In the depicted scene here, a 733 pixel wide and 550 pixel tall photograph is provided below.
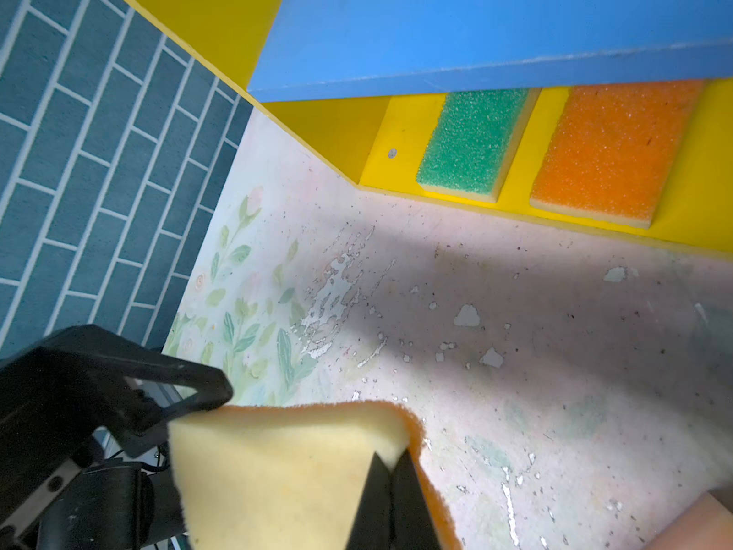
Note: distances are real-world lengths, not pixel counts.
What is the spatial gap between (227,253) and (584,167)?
1.534ft

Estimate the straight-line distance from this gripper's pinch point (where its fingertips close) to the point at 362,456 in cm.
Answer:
0.8

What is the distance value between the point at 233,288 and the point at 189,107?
0.31m

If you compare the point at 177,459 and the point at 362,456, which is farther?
the point at 177,459

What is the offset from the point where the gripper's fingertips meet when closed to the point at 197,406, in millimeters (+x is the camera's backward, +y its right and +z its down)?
(-40, -75, -3)

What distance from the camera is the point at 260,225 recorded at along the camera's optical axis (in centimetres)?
46.0

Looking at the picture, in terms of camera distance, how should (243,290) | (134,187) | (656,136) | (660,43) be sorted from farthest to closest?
(134,187) → (243,290) → (656,136) → (660,43)

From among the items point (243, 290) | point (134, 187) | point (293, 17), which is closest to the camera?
point (293, 17)

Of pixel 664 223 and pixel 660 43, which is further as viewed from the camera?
pixel 664 223

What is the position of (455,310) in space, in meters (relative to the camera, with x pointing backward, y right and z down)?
(-0.250, 0.074, 0.028)

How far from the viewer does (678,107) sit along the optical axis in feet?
0.54

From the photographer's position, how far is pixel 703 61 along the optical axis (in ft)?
0.27

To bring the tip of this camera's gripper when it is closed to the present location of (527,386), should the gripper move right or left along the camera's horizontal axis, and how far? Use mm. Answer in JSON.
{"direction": "right", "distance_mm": 106}

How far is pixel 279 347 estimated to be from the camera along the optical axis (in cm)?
37.1

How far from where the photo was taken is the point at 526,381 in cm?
20.6

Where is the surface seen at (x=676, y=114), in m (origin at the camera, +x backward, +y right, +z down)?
(-0.164, 0.174, -0.084)

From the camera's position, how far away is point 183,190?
57.6 cm

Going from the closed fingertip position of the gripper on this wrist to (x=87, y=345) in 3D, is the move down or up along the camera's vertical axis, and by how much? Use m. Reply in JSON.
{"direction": "up", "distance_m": 0.028}

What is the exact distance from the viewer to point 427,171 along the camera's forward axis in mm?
261

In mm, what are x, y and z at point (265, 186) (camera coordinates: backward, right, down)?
(-477, -147, -122)

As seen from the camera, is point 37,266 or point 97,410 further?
point 37,266

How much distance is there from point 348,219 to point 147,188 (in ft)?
1.28

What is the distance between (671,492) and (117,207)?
0.69 m

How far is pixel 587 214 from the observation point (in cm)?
18.9

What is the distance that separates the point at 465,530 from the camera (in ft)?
0.68

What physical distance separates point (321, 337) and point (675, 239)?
0.29 m

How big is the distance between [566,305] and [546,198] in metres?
0.07
